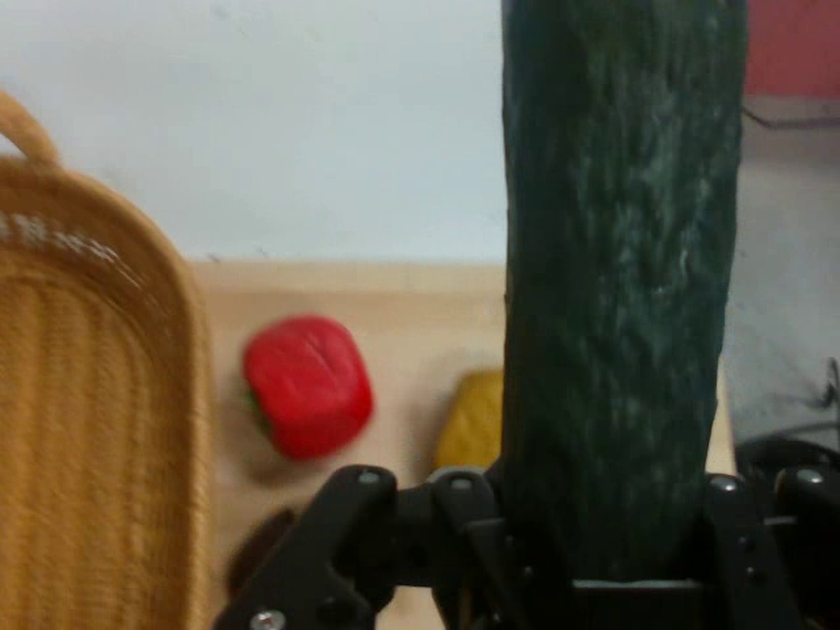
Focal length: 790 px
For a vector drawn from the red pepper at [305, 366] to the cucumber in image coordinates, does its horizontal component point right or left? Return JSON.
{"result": "right"}
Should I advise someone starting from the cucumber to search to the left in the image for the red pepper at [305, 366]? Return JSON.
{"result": "yes"}
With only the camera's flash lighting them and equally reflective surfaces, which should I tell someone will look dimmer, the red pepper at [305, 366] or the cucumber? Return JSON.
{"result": "the red pepper"}
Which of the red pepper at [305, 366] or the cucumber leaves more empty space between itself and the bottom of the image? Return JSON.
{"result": "the cucumber"}
